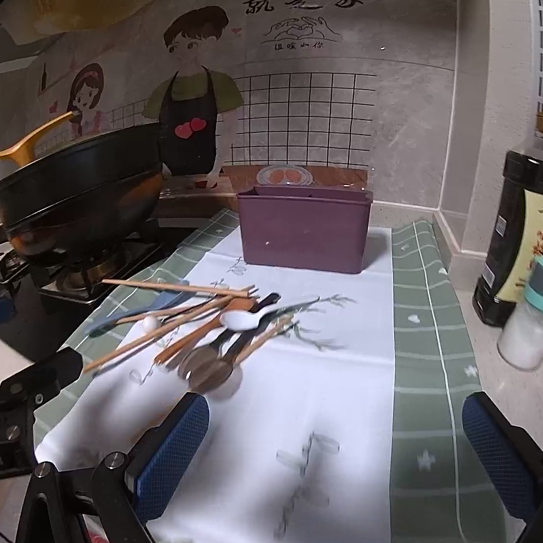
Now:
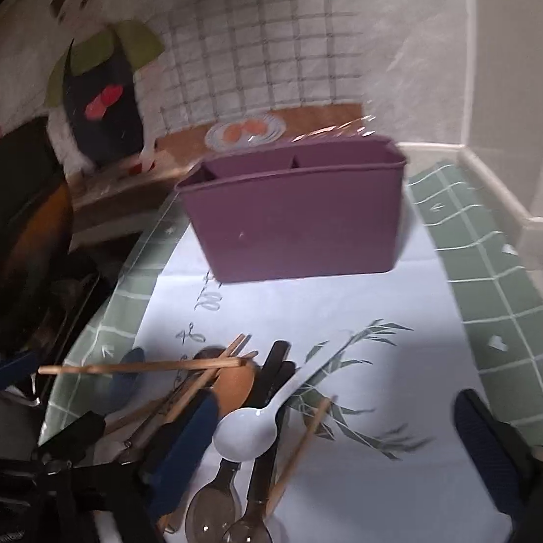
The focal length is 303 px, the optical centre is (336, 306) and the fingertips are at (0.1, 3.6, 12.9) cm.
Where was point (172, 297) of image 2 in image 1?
[213, 264]
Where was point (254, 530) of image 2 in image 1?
[225, 366]
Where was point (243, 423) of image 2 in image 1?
[239, 316]
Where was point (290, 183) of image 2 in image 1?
[302, 204]
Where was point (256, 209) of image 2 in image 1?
[279, 217]
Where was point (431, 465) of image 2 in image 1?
[345, 360]
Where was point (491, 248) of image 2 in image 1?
[431, 271]
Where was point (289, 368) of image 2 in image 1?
[275, 302]
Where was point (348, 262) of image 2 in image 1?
[329, 264]
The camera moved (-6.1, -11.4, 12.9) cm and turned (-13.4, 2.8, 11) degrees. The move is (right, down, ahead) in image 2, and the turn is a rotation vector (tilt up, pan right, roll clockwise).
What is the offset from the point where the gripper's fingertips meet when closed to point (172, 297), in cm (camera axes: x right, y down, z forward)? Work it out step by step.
In image 1: (213, 264)
Lens distortion: large, but it mostly cancels out here
Corrected for the turn = (213, 264) rotated by (13.4, -2.8, -11) degrees = (175, 215)
Disparity in y = 215 - 297 = -82 px
Pixels from centre = 215 - 306 = -91 px
Depth = (focal length * move down - pixels from centre * move ahead) / disparity = (303 * (-11.4) - (-91) * 12.9) / (-82) = (-3454.2 - (-1173.9)) / (-82) = -2280.3 / (-82) = 27.8 cm
Right of the camera ~ -16.9 cm
Down from the camera ~ -0.9 cm
Offset = (right, down, depth) - fingertips = (-16.9, -0.9, 27.8) - (0.1, 3.6, 12.9) = (-17.0, -4.5, 14.9) cm
Between the fingers? no
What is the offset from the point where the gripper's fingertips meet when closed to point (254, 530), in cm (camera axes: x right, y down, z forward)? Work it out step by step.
In image 1: (225, 366)
Lens distortion: too large to triangulate
Estimated depth ~ 13.1 cm
Right of the camera ~ -4.7 cm
Down from the camera ~ 12.7 cm
Offset = (right, down, depth) - fingertips = (-4.7, 12.7, 13.1) - (0.1, 3.6, 12.9) = (-4.8, 9.1, 0.2) cm
Between the fingers? no
